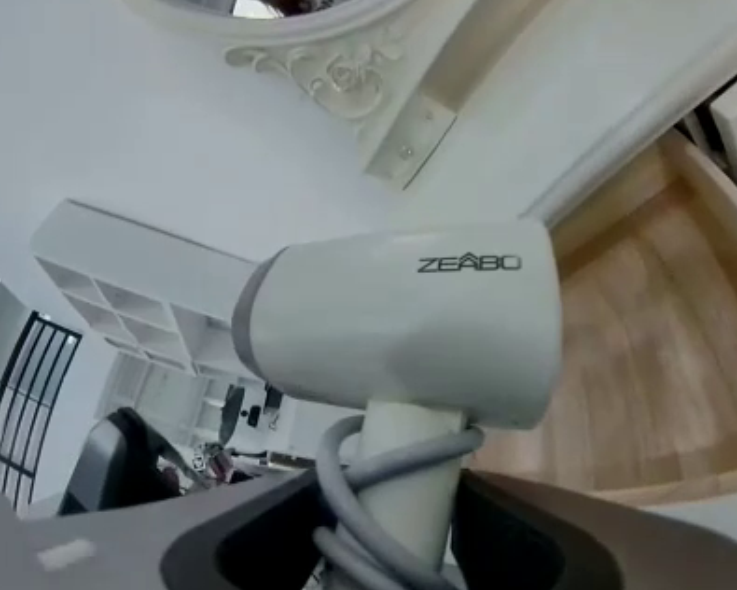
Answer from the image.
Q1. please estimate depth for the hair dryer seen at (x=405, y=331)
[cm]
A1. The depth is 8.1 centimeters.

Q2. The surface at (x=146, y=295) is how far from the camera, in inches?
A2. The camera is 31.4 inches from the surface at (x=146, y=295).

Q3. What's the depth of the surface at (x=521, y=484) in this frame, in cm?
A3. It's roughly 7.4 centimeters from the lens.

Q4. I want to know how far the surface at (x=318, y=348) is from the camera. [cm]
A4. Roughly 9.2 centimeters.

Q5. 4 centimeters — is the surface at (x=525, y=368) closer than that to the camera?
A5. No

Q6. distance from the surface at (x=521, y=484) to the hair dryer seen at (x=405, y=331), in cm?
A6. 6.7 centimeters or so.

